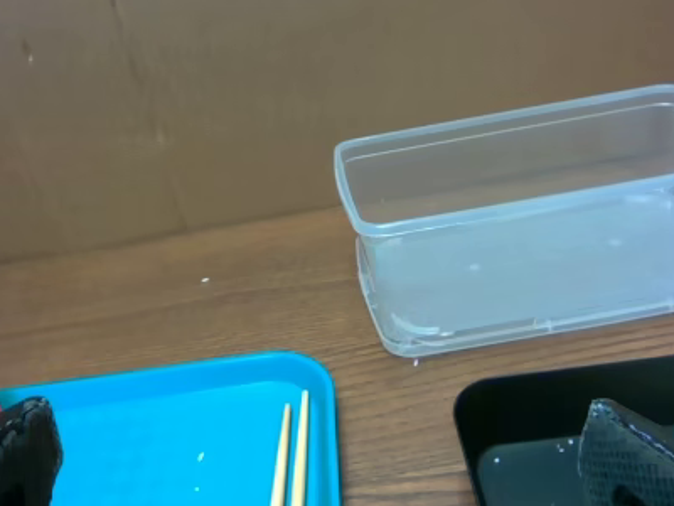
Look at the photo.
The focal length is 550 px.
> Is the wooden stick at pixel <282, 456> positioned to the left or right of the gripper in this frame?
Left.
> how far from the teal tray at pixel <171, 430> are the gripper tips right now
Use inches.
Around 11.7 inches.
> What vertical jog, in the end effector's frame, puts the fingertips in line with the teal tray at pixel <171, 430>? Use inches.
Down: 7.8 inches.
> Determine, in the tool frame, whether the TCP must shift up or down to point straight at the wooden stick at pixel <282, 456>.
Down.
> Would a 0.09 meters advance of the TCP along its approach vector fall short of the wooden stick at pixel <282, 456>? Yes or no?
Yes.
